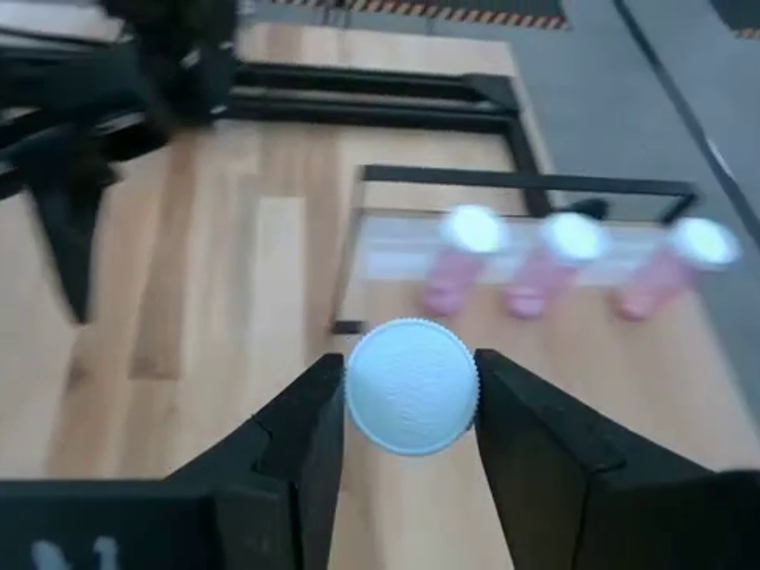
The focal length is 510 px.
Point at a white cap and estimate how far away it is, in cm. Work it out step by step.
Position in the image: (409, 371)
Edge pixels: (411, 319), (411, 455)
Span in the image = 455 - 319 = 136 px
Actual span ≈ 2.6 cm
Distance from the camera = focal length * actual span / span in the image = 510 * 2.6 / 136 = 9.8 cm
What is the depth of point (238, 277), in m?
0.44
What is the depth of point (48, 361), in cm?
37.8
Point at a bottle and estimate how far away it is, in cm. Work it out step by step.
Position in the image: (699, 250)
Edge pixels: (614, 300), (726, 229)
Span in the image = sqrt((726 - 614)^2 + (300 - 229)^2) = 133 px
Actual span ≈ 6.5 cm
Distance from the camera = focal length * actual span / span in the image = 510 * 6.5 / 133 = 24.9 cm
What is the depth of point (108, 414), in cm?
36.3
